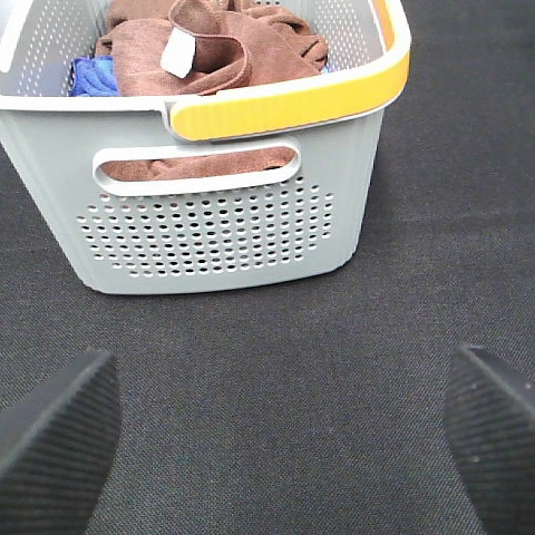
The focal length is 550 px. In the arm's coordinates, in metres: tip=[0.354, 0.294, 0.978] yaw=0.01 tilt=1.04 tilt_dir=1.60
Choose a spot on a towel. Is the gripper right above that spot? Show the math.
Towel: at (240, 61)
Spot straight below the gripper: below the image
Gap right in the image ≈ -0.032 m
Gap up in the image ≈ 0.334 m
Image right, in the arm's axes = (cos(yaw), sin(yaw)) = (cos(0.01), sin(0.01)) = (1.000, 0.010)
Image up, in the arm's axes = (-sin(yaw), cos(yaw)) = (-0.010, 1.000)
Move = gap right × image right + gap up × image up = -0.032 × (1.000, 0.010) + 0.334 × (-0.010, 1.000) = (-0.035, 0.334) m
New position = tip + move = (0.354, 0.294) + (-0.035, 0.334) = (0.319, 0.628) m
Length of the move = √((-0.035)² + 0.334²) = 0.336 m
Lined up (within 0.02 m)? 0.336 ≥ 0.02, so no
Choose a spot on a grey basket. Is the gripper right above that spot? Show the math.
Grey basket: at (217, 234)
Spot straight below the gripper: below the image
Gap right in the image ≈ -0.042 m
Gap up in the image ≈ 0.186 m
Image right, in the arm's axes = (cos(yaw), sin(yaw)) = (cos(0.01), sin(0.01)) = (1.000, 0.010)
Image up, in the arm's axes = (-sin(yaw), cos(yaw)) = (-0.010, 1.000)
Move = gap right × image right + gap up × image up = -0.042 × (1.000, 0.010) + 0.186 × (-0.010, 1.000) = (-0.044, 0.186) m
New position = tip + move = (0.354, 0.294) + (-0.044, 0.186) = (0.310, 0.480) m
Length of the move = √((-0.044)² + 0.186²) = 0.191 m
Lined up (within 0.02 m)? 0.191 ≥ 0.02, so no
